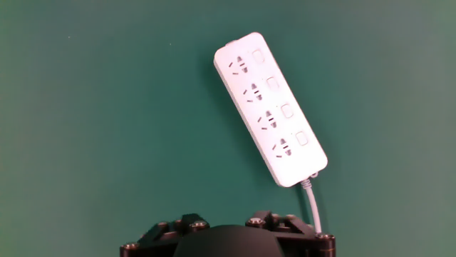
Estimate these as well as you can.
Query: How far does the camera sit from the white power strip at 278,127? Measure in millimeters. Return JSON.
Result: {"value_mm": 432}
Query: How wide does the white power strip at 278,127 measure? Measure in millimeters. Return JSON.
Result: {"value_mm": 75}
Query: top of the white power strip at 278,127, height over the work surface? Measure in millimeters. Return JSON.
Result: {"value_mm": 28}
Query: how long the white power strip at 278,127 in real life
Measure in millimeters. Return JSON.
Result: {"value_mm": 209}
